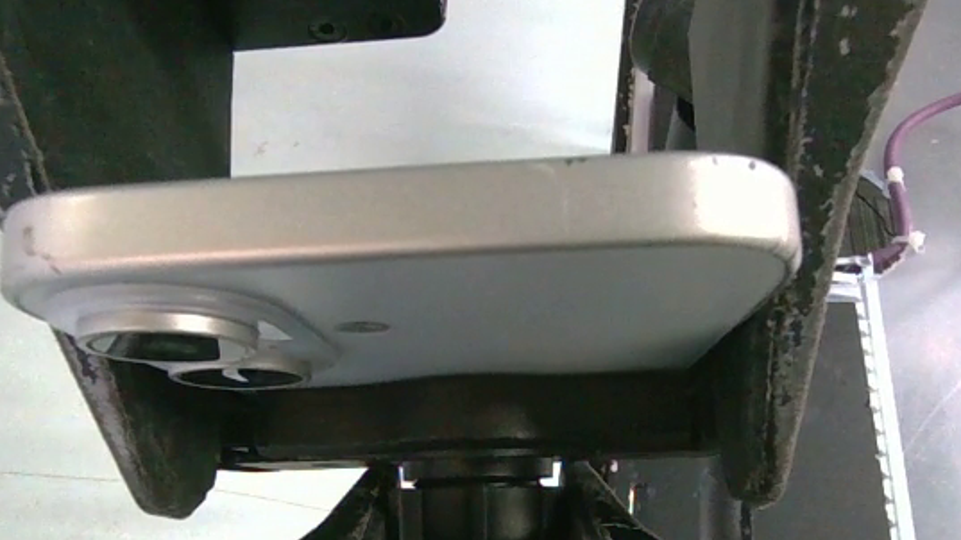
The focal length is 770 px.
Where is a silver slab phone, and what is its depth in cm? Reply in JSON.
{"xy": [548, 265], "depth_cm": 6.4}
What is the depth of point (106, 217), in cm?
6.2
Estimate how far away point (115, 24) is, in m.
0.095
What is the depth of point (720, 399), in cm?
9.7
